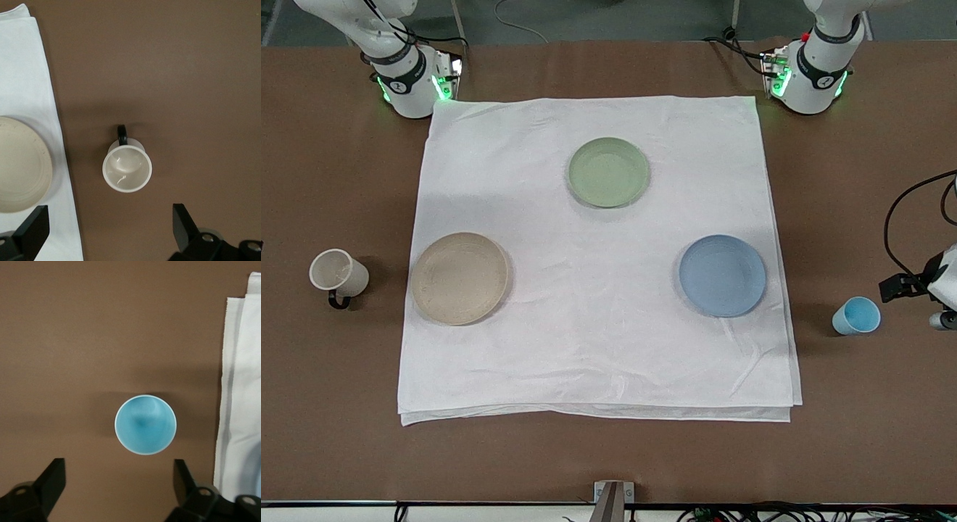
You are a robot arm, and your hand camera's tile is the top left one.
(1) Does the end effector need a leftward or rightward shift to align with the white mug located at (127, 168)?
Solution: Right
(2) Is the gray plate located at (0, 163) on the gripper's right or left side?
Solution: Left
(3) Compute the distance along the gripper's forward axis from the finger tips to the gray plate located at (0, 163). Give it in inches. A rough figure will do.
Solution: Approx. 13 in
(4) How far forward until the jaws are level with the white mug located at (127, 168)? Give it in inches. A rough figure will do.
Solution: Approx. 13 in
